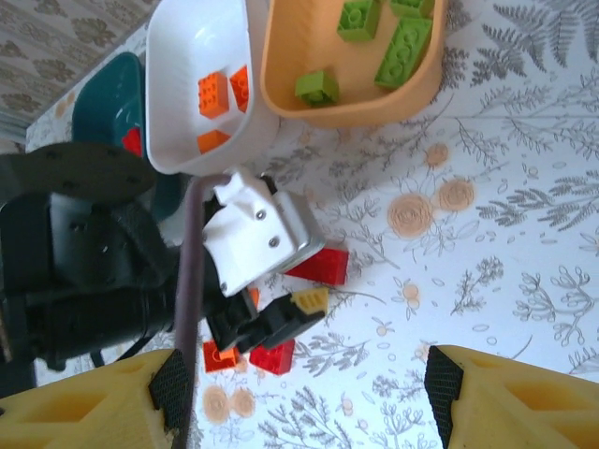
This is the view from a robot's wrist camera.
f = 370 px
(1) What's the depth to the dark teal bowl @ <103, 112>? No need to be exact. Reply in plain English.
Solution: The dark teal bowl @ <103, 112> appears at a camera distance of 22 inches.
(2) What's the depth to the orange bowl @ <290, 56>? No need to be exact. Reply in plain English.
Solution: The orange bowl @ <290, 56> appears at a camera distance of 14 inches.
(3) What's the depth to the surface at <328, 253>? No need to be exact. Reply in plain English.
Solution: The surface at <328, 253> appears at a camera distance of 13 inches.
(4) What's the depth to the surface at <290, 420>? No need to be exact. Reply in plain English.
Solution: The surface at <290, 420> appears at a camera distance of 14 inches.
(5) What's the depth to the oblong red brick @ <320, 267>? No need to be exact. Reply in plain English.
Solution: The oblong red brick @ <320, 267> appears at a camera distance of 13 inches.
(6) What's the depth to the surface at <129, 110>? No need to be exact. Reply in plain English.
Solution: The surface at <129, 110> appears at a camera distance of 23 inches.
